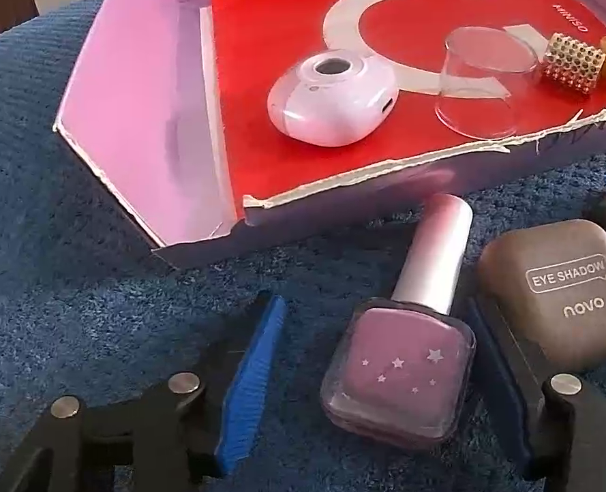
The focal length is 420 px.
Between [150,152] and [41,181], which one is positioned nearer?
[150,152]

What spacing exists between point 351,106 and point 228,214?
5.7 centimetres

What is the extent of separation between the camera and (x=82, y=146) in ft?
0.294

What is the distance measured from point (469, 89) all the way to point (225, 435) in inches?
5.74

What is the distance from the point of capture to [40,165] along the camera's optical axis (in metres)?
0.177

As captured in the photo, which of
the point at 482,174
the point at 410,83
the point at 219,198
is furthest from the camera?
the point at 410,83

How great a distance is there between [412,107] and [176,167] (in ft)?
0.334

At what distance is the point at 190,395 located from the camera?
7.8cm

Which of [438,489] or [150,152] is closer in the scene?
[438,489]

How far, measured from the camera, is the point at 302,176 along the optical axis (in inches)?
5.96

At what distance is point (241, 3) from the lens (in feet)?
0.774

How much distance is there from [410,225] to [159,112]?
0.110 metres

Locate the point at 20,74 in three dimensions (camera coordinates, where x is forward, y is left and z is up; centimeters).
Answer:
(23.3, 20.8, 11.1)

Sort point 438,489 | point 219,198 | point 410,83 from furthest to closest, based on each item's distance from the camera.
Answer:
point 410,83, point 219,198, point 438,489

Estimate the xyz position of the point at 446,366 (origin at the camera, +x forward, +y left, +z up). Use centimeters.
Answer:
(9.5, -3.4, -3.0)

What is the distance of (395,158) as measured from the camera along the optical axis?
0.152 m

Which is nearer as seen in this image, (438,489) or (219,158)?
(438,489)

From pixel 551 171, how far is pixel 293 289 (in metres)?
0.111

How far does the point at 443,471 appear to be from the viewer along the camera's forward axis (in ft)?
0.318

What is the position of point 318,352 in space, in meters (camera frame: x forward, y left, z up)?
(0.120, -0.004, -0.031)

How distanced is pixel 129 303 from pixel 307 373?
6.4 centimetres

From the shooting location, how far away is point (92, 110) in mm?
99

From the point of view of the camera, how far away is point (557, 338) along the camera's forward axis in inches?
3.74
